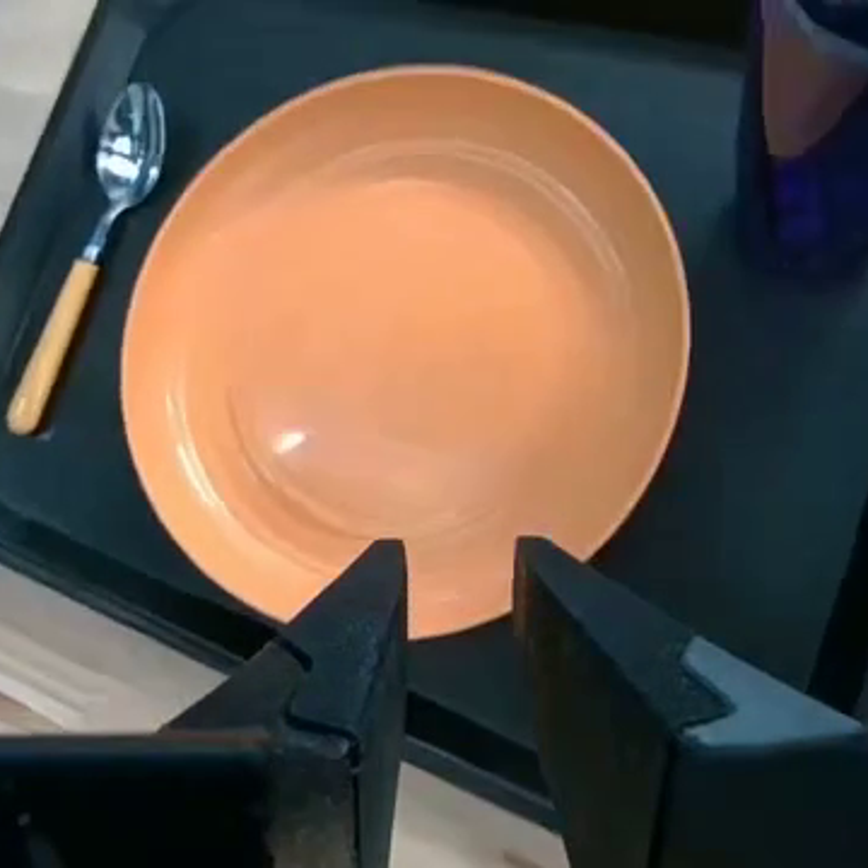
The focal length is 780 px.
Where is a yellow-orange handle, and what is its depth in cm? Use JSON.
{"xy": [27, 408], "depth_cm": 41.0}
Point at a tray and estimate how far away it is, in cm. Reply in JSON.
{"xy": [777, 538], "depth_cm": 30.7}
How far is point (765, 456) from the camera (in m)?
0.31
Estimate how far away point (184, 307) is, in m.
0.38
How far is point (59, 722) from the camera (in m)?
0.38
